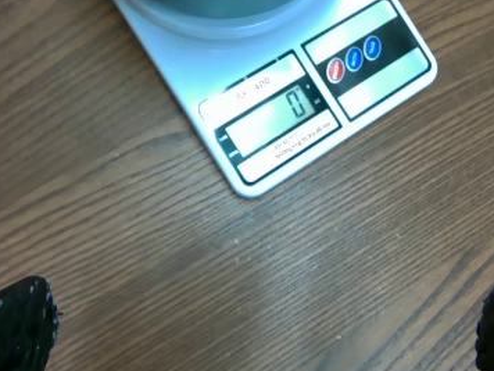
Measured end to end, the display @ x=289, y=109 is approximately 5.1 centimetres.
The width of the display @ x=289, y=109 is 2.0 centimetres.
